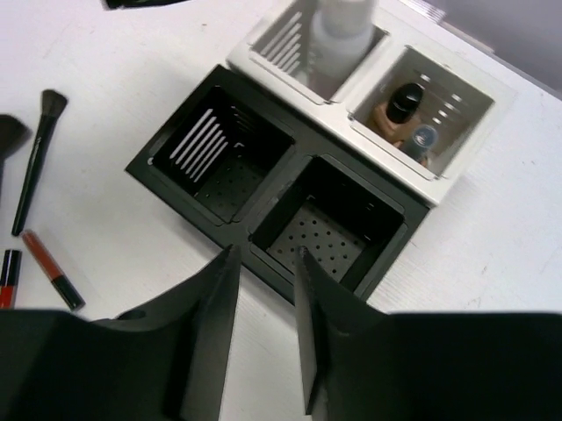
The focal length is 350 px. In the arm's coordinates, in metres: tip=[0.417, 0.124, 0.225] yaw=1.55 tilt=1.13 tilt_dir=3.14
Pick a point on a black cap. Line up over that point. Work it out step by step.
Black cap: pixel (407, 98)
Going straight down, the gripper lands at: (275, 269)
Gap right in the picture ~ 0.096 m
Gap up in the picture ~ 0.127 m
Picture right, in the arm's axes = (cos(yaw), sin(yaw)) = (cos(1.55), sin(1.55)) = (0.021, 1.000)
Picture up, in the arm's axes = (-sin(yaw), cos(yaw)) = (-1.000, 0.021)
Move = gap right * picture right + gap up * picture up = 0.096 * (0.021, 1.000) + 0.127 * (-1.000, 0.021) = (-0.125, 0.099) m
New position = tip + move = (0.417, 0.124) + (-0.125, 0.099) = (0.292, 0.223) m
Distance to move = sqrt((-0.125)**2 + 0.099**2) = 0.159 m
Lined up to begin with (within 0.02 m)? 0.159 >= 0.02, so no
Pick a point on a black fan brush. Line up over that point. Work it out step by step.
Black fan brush: pixel (54, 103)
Going straight down, the gripper lands at: (275, 269)
Gap right in the picture ~ -0.264 m
Gap up in the picture ~ 0.200 m
Picture right, in the arm's axes = (cos(yaw), sin(yaw)) = (cos(1.55), sin(1.55)) = (0.021, 1.000)
Picture up, in the arm's axes = (-sin(yaw), cos(yaw)) = (-1.000, 0.021)
Move = gap right * picture right + gap up * picture up = -0.264 * (0.021, 1.000) + 0.200 * (-1.000, 0.021) = (-0.206, -0.260) m
New position = tip + move = (0.417, 0.124) + (-0.206, -0.260) = (0.211, -0.136) m
Distance to move = sqrt((-0.206)**2 + (-0.260)**2) = 0.332 m
Lined up to begin with (within 0.02 m)? 0.332 >= 0.02, so no
